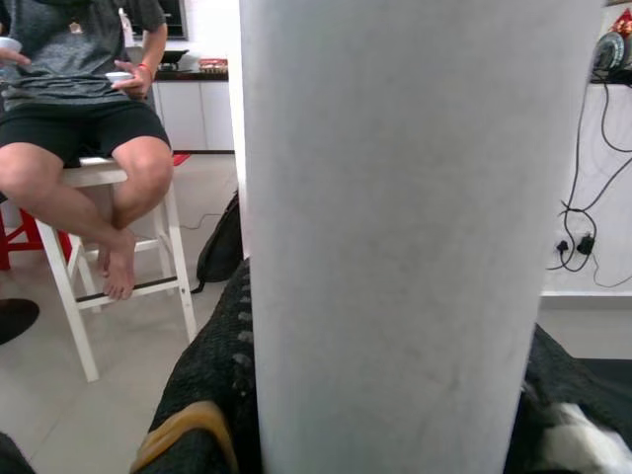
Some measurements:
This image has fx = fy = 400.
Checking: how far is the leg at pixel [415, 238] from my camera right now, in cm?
5.0
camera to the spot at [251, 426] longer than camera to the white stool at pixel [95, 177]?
no
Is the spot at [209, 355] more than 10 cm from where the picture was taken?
no
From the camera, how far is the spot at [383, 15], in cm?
4.3
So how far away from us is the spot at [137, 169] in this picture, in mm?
1049
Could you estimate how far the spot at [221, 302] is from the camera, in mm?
76
